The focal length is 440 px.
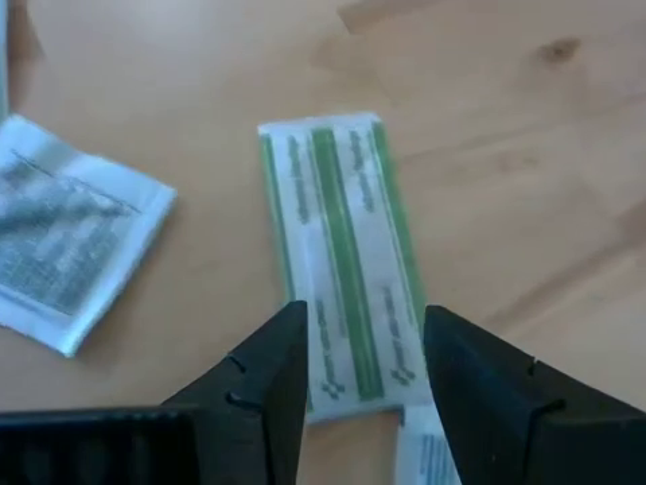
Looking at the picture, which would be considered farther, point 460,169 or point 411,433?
point 460,169

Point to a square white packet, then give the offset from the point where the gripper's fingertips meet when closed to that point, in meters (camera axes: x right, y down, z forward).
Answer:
(39, 236), offset (-0.093, -0.022, 0.016)

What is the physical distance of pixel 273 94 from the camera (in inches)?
5.67

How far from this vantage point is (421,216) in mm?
136

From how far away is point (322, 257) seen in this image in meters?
0.13

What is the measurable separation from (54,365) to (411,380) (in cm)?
9.8

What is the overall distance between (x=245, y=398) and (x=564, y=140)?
13.8 centimetres

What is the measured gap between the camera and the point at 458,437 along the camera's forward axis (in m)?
0.09

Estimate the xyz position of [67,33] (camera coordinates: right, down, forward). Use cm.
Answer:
(-8.5, -7.0, 14.6)

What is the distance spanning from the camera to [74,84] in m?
0.14

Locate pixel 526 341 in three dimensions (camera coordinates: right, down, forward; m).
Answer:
(0.061, 0.029, 0.127)

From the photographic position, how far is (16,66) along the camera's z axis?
5.57 inches

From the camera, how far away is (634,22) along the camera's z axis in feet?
0.53

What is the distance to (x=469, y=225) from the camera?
13.6cm

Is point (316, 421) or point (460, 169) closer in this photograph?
point (316, 421)

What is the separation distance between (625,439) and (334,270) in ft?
0.30

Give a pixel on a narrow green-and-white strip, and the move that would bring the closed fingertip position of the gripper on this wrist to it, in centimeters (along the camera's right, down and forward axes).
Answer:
[342, 256], offset (-0.7, -1.6, 2.2)

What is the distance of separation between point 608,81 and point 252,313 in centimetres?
14.8
